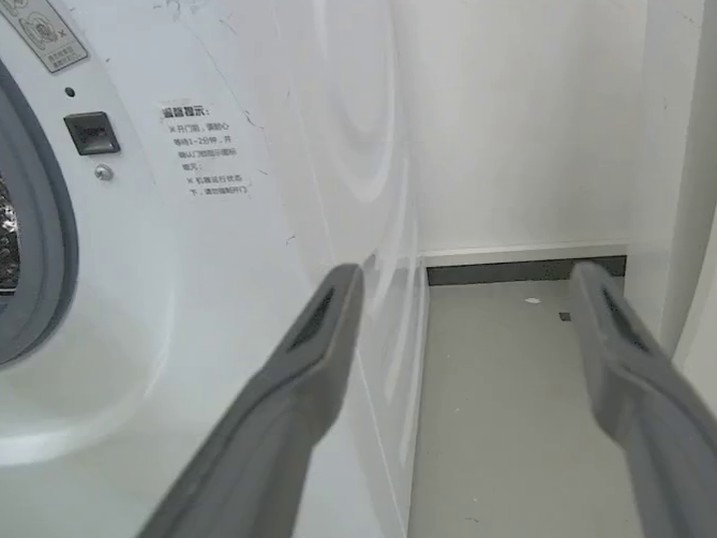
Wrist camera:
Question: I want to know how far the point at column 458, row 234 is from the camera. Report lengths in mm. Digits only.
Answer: 873

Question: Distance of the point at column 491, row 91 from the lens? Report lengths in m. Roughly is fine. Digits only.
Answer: 0.73

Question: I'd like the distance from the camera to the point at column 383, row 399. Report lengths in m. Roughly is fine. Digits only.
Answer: 0.48

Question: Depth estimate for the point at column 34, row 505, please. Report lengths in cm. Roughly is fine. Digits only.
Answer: 50

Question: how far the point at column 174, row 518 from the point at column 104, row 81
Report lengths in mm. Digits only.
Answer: 270

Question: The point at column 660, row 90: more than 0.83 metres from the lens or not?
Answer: No.

